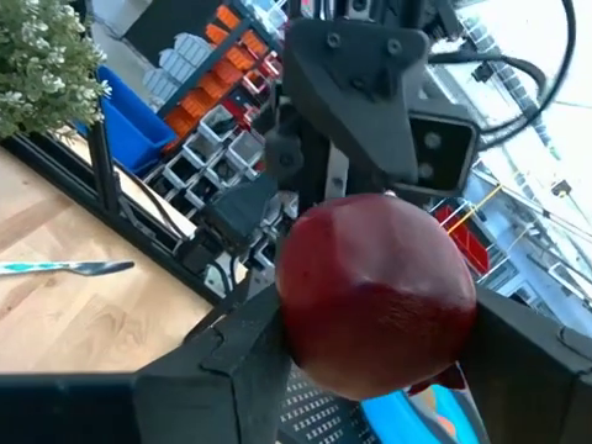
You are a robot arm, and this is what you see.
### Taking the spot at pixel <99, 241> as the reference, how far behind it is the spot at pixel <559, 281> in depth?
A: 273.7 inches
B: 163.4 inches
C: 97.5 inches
B

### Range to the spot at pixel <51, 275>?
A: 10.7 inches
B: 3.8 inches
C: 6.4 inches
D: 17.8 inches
D

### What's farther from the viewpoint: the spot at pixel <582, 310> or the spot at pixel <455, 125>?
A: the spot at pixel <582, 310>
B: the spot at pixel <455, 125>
A

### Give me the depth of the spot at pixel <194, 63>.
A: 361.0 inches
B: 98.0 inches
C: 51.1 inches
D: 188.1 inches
B

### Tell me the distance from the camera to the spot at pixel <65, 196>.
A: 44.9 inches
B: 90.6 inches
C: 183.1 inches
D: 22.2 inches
D

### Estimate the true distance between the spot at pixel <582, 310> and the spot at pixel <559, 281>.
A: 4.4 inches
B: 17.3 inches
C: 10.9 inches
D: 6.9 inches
B

